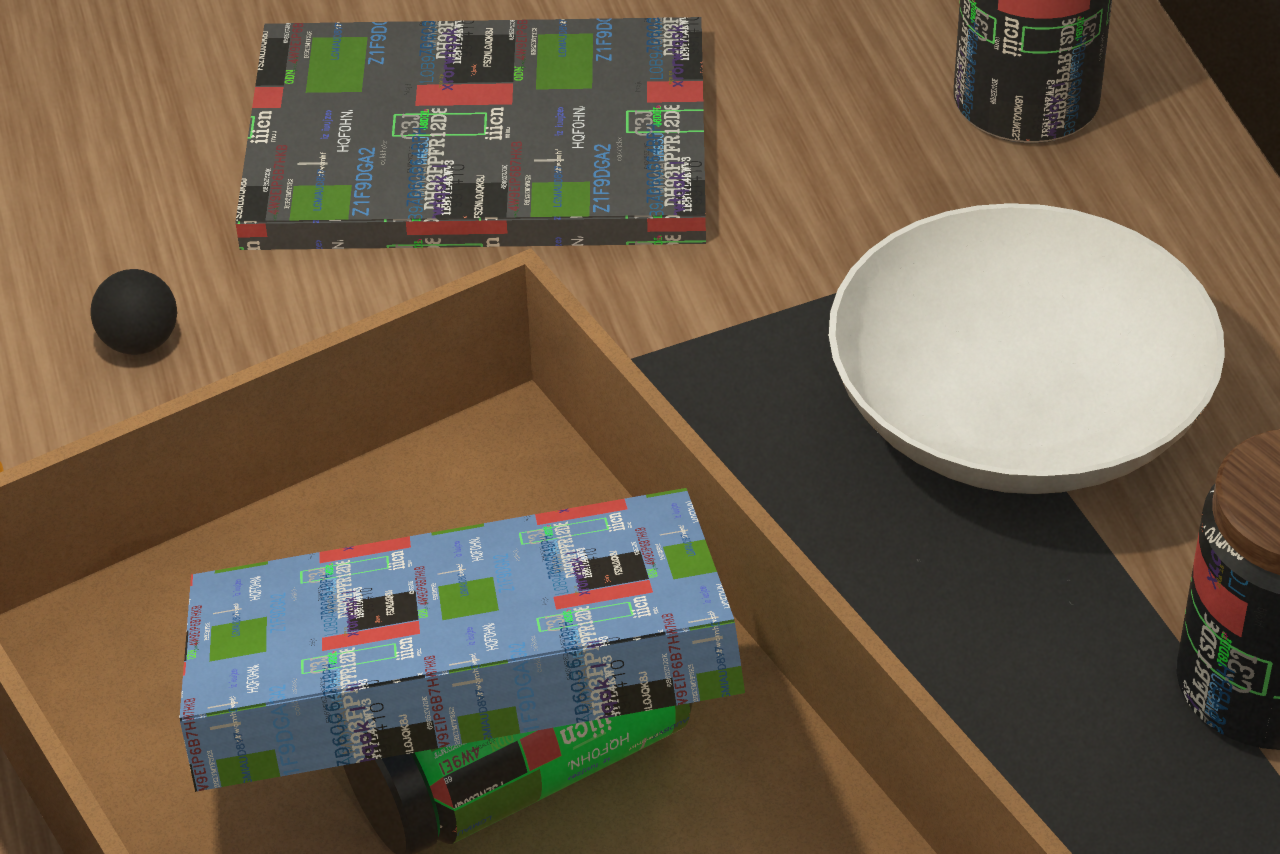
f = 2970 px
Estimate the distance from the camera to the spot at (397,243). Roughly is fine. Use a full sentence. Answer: The picture puts the spot at (397,243) at a depth of 1.4 metres.
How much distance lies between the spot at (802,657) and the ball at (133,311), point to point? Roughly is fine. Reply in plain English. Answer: Straight-line distance, the spot at (802,657) to the ball at (133,311): 0.4 metres.
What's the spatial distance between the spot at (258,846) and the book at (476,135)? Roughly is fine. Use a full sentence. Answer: The straight-line distance between the spot at (258,846) and the book at (476,135) is 0.4 metres.
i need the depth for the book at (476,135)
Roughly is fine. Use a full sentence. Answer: The camera sees the book at (476,135) at a depth of 1.5 metres.
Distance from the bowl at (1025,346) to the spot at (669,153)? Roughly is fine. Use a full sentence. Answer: The straight-line distance between the spot at (669,153) and the bowl at (1025,346) is 0.2 metres.
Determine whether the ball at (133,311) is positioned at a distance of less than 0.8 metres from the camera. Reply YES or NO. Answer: NO
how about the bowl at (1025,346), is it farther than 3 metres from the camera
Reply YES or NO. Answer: NO
